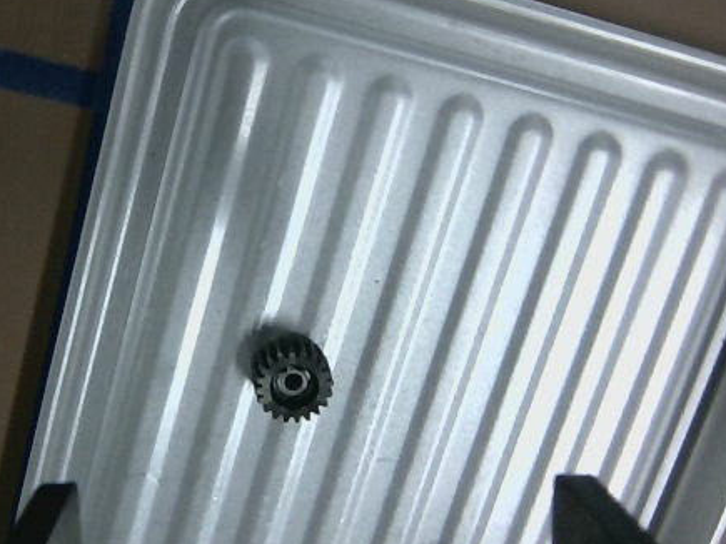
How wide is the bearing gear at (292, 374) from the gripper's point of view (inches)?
0.8 inches
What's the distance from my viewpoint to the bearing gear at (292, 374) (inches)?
8.2 inches
